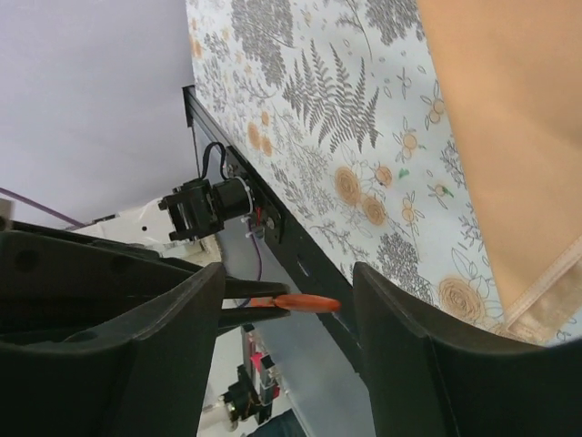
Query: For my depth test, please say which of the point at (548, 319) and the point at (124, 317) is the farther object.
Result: the point at (548, 319)
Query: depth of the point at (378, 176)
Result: around 309 mm
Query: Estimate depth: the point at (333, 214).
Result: around 397 mm
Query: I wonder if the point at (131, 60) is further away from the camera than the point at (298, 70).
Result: yes
